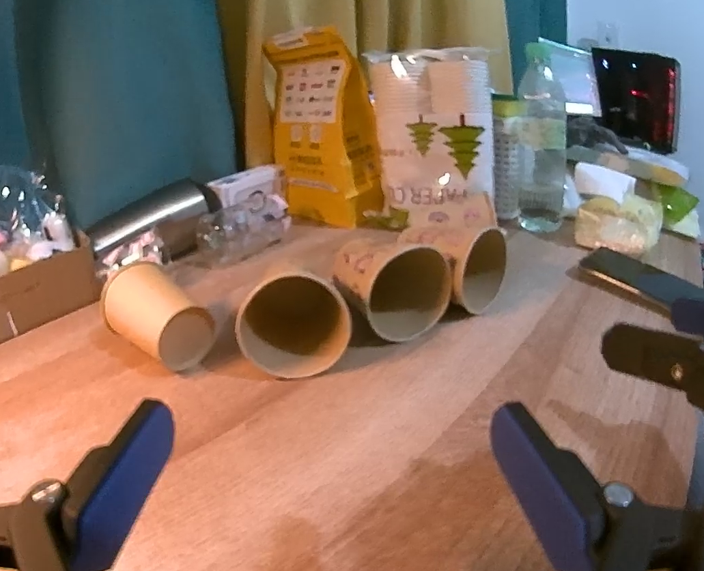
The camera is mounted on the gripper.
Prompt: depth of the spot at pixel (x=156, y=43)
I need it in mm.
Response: 415 mm

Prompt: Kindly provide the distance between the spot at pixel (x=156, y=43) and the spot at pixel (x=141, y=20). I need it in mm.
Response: 38 mm

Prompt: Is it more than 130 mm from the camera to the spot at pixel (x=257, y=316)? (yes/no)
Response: yes

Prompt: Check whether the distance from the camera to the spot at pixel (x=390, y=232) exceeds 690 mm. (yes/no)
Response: no

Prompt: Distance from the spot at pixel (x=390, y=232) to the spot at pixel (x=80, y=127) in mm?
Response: 405 mm

